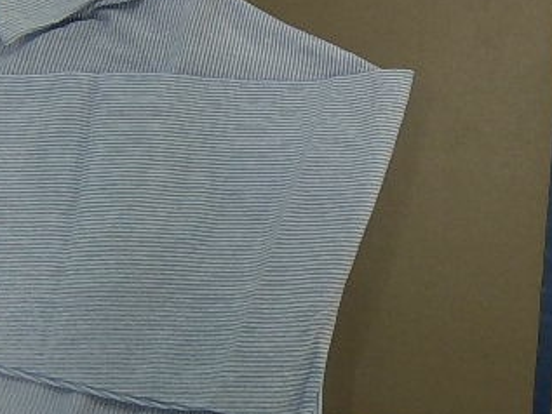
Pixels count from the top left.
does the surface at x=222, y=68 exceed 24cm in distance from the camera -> Yes
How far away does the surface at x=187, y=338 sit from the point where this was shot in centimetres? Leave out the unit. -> 44.2
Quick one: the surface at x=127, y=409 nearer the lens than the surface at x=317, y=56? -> Yes
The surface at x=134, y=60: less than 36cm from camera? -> No
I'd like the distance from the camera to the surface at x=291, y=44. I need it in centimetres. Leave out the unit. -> 50.1
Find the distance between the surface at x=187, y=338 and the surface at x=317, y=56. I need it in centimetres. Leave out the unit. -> 18.9
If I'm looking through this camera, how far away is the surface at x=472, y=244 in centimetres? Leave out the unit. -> 45.9
